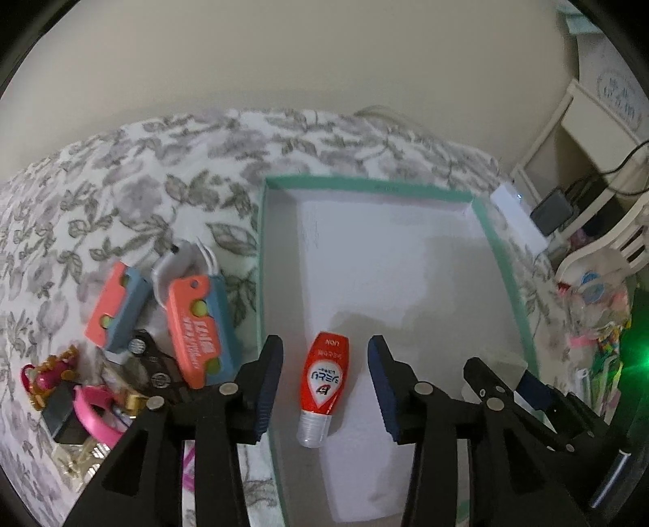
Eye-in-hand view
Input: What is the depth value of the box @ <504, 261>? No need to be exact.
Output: about 206 mm
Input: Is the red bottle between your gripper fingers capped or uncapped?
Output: It is capped, with a white cap on its lower end.
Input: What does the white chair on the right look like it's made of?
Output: Probably white plastic
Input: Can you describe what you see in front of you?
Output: Your black gripper reaches over a floral-patterned surface holding a white board or tray with a green border, a small red and white bottle on it, and a cluster of colourful small items to the left, with a white chair and more clutter on the right.
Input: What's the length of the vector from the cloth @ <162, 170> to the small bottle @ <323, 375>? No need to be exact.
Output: about 277 mm
